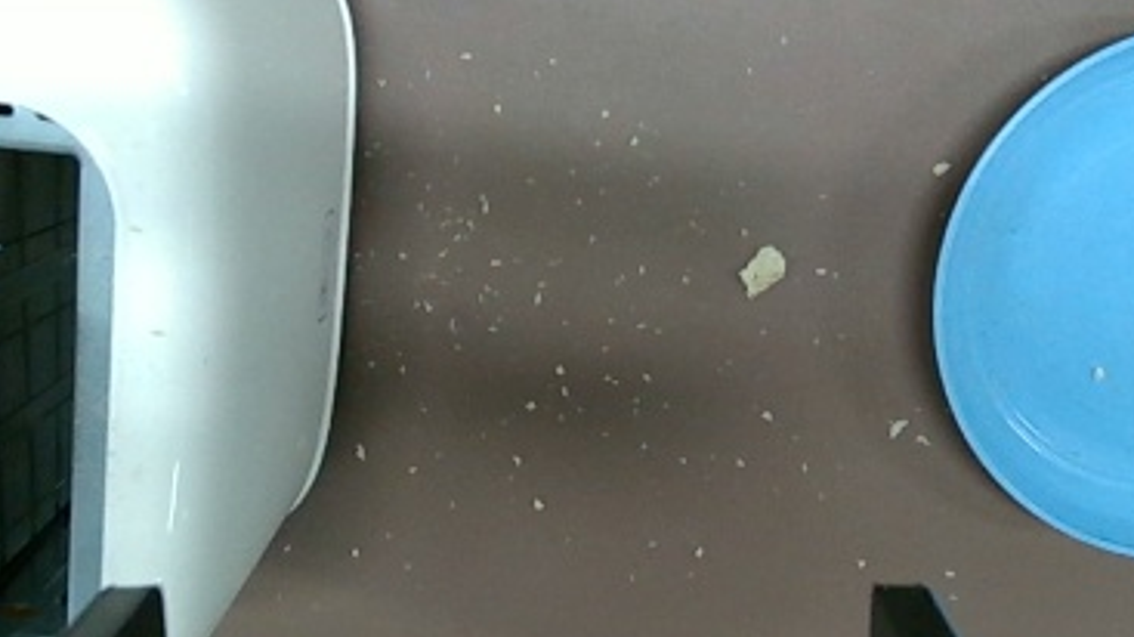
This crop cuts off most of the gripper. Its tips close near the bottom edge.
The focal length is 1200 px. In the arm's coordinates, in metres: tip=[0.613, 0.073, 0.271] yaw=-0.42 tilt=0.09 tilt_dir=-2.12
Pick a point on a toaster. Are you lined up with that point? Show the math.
Toaster: at (97, 69)
Going straight down, the gripper lands at: (578, 197)
Error right in the picture ≈ -0.103 m
Error up in the picture ≈ 0.064 m
Picture right, in the arm's axes = (cos(yaw), sin(yaw)) = (cos(-0.42), sin(-0.42)) = (0.913, -0.408)
Picture up, in the arm's axes = (-sin(yaw), cos(yaw)) = (0.408, 0.913)
Move = error right × picture right + error up × picture up = -0.103 × (0.913, -0.408) + 0.064 × (0.408, 0.913) = (-0.068, 0.100) m
New position = tip + move = (0.613, 0.073) + (-0.068, 0.100) = (0.545, 0.173) m
Distance to move = √((-0.068)² + 0.100²) = 0.121 m
Lined up (within 0.02 m)? 0.121 ≥ 0.02, so no
